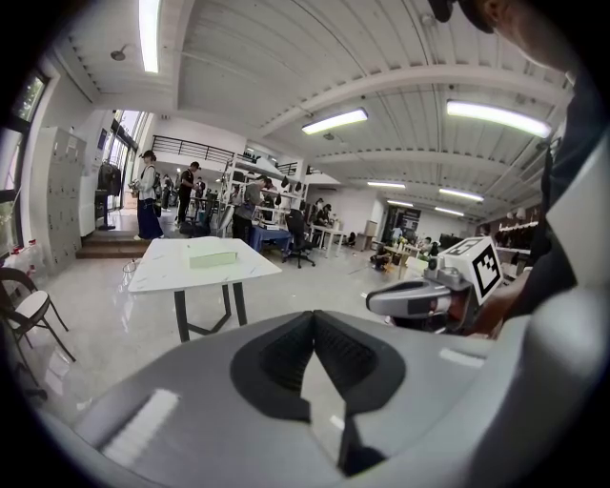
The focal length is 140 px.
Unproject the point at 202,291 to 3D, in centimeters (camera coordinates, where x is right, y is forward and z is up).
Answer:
(-127.3, 145.7, -58.7)

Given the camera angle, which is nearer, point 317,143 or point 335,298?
point 335,298

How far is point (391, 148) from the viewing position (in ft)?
8.468

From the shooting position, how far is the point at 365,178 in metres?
5.059

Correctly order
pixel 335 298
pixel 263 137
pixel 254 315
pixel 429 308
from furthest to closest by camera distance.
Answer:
1. pixel 263 137
2. pixel 335 298
3. pixel 254 315
4. pixel 429 308

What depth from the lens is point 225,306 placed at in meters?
1.151

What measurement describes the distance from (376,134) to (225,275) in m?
3.312

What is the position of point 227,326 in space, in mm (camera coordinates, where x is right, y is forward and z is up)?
(-727, 1086, -756)

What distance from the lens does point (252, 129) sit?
2726mm

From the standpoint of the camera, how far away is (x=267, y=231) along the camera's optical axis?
2.451 meters

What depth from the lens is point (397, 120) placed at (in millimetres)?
1679

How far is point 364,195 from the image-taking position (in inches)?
210.84

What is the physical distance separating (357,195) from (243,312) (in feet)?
18.869

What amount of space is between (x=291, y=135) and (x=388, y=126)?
88.21 inches

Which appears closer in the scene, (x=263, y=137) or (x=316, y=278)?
(x=316, y=278)

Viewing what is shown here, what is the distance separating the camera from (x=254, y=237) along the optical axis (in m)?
2.438

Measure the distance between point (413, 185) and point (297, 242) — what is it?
4.505 metres

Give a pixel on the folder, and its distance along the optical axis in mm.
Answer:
[213,256], 643 mm
